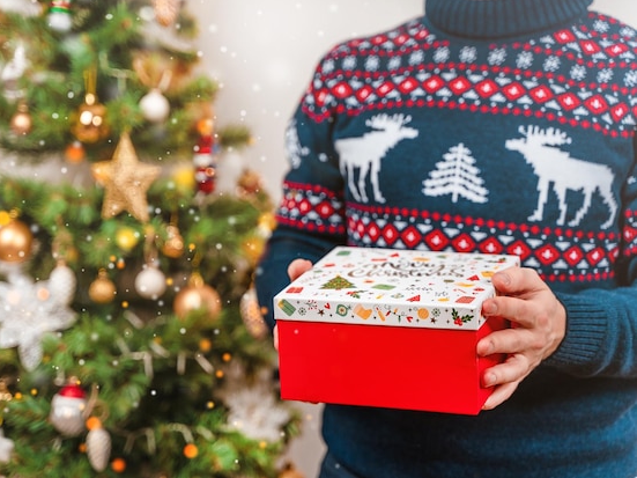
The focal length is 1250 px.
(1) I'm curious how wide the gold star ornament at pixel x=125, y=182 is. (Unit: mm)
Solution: 116
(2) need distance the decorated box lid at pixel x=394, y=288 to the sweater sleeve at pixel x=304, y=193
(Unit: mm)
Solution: 266
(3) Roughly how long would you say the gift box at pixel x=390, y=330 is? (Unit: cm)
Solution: 22.4
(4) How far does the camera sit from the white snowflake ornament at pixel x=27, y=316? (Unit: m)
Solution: 1.849
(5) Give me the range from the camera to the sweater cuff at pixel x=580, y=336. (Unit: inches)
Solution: 49.5
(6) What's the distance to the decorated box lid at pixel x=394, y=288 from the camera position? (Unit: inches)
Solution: 48.1
